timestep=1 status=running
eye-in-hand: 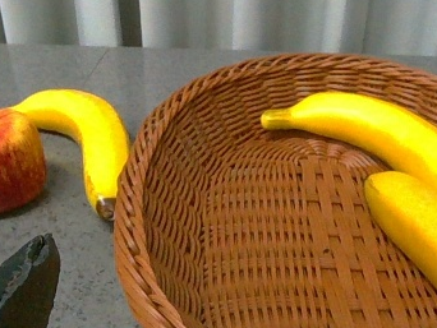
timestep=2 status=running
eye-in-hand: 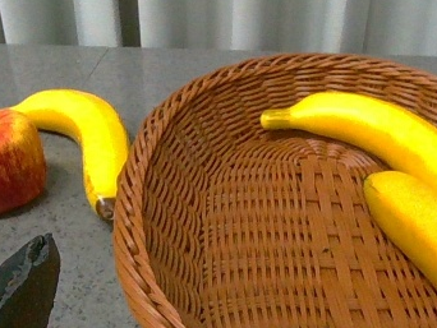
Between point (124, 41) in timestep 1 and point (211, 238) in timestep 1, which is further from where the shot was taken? point (124, 41) in timestep 1
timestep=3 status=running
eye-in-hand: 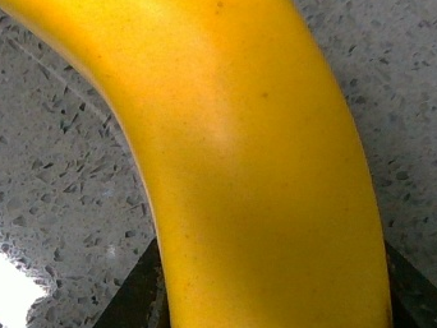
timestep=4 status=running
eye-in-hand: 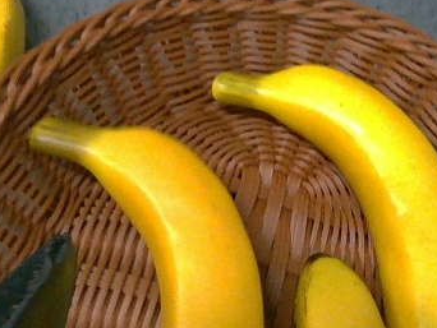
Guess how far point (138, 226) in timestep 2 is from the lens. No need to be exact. 10 in
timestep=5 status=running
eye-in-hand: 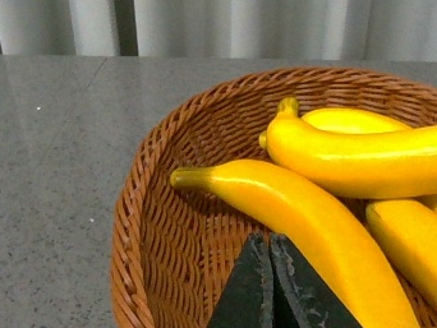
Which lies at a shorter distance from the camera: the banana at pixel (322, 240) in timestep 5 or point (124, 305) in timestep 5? point (124, 305) in timestep 5
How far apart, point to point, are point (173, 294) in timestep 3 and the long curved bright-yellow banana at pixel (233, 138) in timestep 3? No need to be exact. 1 in
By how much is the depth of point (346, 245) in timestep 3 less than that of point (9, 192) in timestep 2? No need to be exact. 11 in
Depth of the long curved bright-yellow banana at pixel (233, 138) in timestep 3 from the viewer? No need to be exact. 3 in
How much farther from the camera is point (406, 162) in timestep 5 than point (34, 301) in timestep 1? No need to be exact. 9 in
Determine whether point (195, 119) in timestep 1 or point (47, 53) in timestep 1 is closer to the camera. point (195, 119) in timestep 1
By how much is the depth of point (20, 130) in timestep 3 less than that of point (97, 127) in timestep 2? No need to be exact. 11 in
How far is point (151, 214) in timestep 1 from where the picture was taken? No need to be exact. 11 in
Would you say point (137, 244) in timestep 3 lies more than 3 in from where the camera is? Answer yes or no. yes
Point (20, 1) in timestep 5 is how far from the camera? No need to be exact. 24 in
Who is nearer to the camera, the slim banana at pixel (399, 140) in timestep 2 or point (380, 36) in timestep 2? the slim banana at pixel (399, 140) in timestep 2
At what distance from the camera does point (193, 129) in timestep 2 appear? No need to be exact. 15 in
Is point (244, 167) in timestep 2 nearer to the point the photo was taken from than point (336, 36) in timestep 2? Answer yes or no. yes
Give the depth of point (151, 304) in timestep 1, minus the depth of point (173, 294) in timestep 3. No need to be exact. 5 in
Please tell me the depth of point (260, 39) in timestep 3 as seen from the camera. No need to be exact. 3 in
